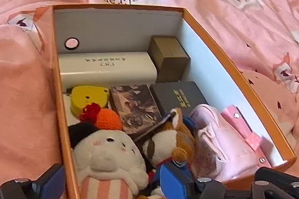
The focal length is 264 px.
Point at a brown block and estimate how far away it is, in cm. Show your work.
Position in the image: (170, 58)
Opposite edges: (153, 62), (186, 53)
Size in the image = sqrt((186 - 153)**2 + (62 - 53)**2) = 34 px
Real size ~ 5.6 cm
Depth = focal length * real size / size in the image = 264 * 5.6 / 34 = 43.5 cm
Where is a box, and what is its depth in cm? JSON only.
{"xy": [235, 77], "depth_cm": 30.2}
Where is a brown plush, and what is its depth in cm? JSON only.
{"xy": [168, 142], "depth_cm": 26.8}
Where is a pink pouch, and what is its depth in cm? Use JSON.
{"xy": [221, 145], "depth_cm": 25.4}
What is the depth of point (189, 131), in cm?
29.1
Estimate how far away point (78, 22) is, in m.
0.380
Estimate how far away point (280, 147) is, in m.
0.232
